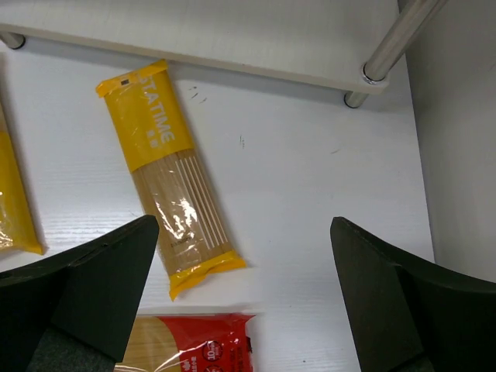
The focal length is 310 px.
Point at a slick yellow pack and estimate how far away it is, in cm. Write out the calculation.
Position in the image: (172, 181)
Edges: (126, 73), (206, 276)
Size in the image = sqrt((206 - 126)^2 + (276 - 73)^2) = 218 px
Actual size: about 26.5 cm
Depth = focal length * actual size / size in the image = 310 * 26.5 / 218 = 37.7 cm
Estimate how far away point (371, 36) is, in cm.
35.2
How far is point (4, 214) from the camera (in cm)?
34.0
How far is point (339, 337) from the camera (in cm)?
34.8
